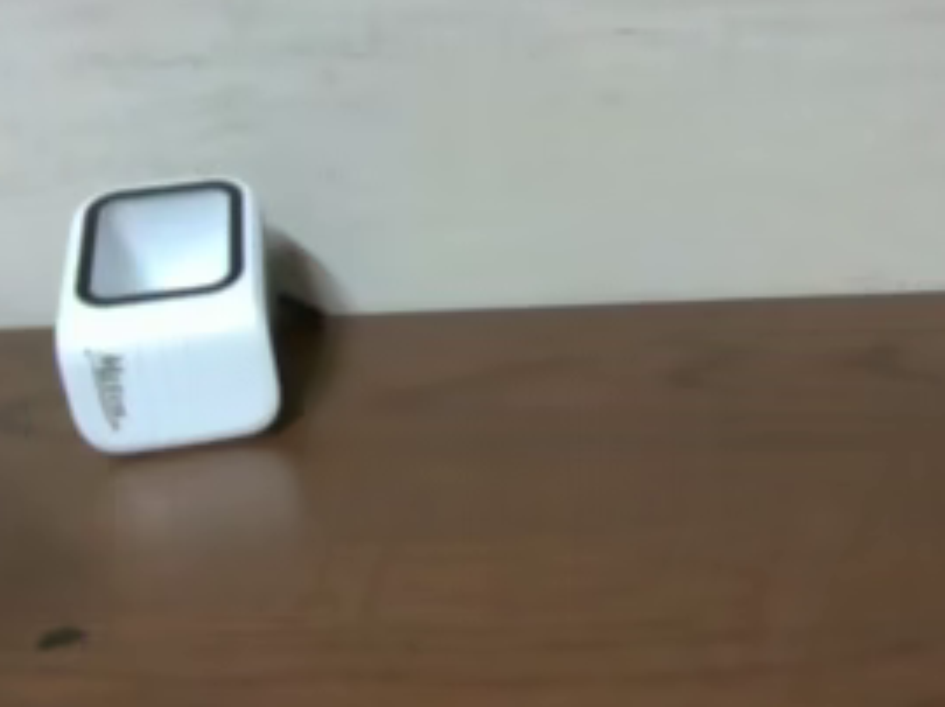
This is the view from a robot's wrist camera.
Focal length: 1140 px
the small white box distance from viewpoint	47cm
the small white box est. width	9cm
